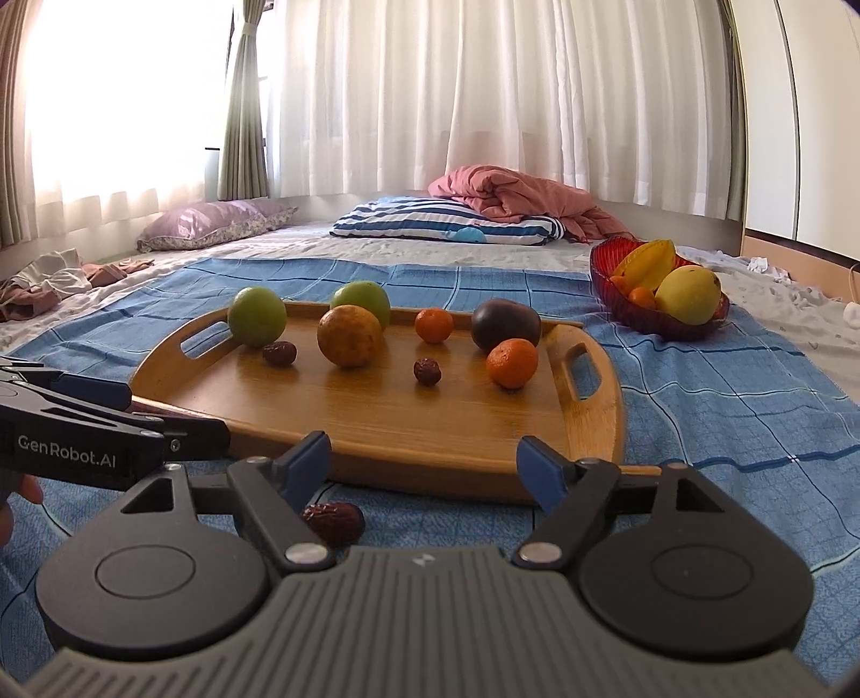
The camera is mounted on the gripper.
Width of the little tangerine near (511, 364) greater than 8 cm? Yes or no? no
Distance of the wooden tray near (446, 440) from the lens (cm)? 24.6
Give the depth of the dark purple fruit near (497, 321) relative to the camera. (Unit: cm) 35.1
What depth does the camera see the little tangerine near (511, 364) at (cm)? 28.9
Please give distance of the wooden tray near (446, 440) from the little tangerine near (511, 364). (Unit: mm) 80
